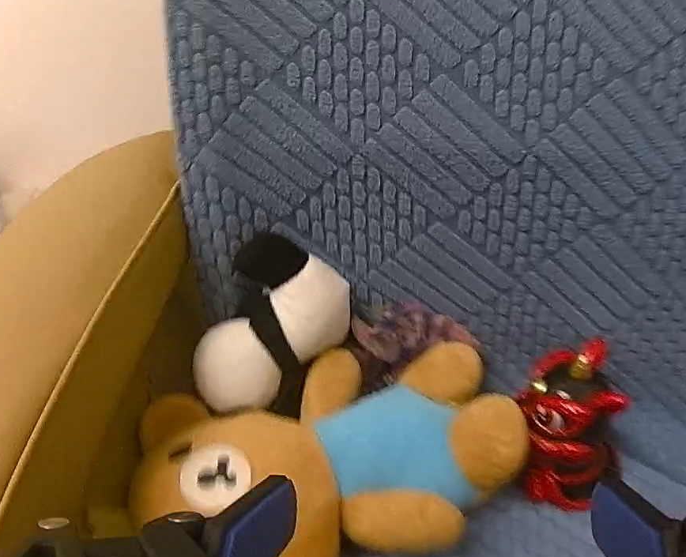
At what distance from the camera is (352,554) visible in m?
0.30

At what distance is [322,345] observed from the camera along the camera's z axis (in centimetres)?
36.6

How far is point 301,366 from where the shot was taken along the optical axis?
360mm

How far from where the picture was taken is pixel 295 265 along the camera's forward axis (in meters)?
0.36

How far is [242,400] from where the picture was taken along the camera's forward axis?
34.7 centimetres

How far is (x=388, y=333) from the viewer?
380 mm

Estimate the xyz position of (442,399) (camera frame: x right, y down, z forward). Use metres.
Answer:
(0.055, 0.067, 0.318)

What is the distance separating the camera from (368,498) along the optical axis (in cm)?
28.2

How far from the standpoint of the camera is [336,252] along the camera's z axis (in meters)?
0.37

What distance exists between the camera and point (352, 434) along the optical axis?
303mm
